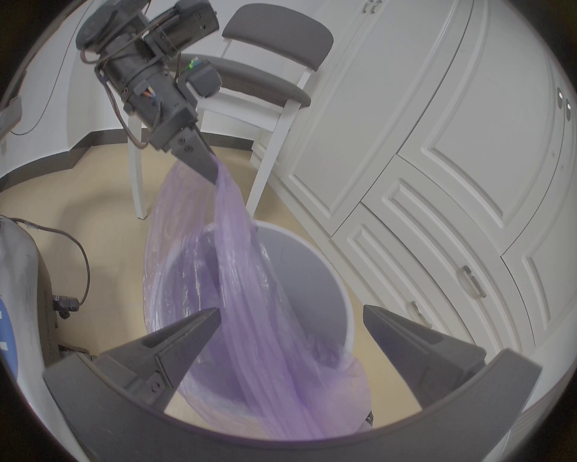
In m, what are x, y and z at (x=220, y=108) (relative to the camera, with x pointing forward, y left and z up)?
(0.219, 0.121, 0.219)

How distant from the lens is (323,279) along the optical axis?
229 mm

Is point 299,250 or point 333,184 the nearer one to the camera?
point 299,250

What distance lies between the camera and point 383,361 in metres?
0.365

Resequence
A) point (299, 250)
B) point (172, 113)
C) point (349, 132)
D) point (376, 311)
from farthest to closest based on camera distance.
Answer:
point (349, 132)
point (299, 250)
point (172, 113)
point (376, 311)

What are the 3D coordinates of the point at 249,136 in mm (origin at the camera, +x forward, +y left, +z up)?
(1067, 299, 731)

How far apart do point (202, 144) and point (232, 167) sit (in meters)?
0.826

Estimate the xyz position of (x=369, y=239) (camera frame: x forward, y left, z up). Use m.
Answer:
(0.470, -0.262, -0.026)

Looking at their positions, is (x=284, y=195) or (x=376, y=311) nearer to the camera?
(x=376, y=311)

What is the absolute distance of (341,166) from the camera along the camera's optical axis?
0.508 metres

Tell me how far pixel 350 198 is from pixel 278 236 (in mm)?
365

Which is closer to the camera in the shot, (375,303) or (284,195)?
(375,303)

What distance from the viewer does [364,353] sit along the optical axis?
371 millimetres

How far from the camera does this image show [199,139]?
114 millimetres

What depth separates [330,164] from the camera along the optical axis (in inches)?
21.28

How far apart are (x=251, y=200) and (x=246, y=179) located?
519 mm

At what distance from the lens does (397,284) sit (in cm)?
40.7

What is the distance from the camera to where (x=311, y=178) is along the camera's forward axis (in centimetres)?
62.3

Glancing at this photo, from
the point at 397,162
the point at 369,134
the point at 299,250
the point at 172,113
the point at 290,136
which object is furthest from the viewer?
the point at 290,136

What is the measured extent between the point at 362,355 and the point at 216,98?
0.716 m

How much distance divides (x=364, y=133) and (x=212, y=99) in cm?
44.4

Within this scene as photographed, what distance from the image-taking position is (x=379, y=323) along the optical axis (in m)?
0.071

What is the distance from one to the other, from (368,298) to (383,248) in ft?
0.634
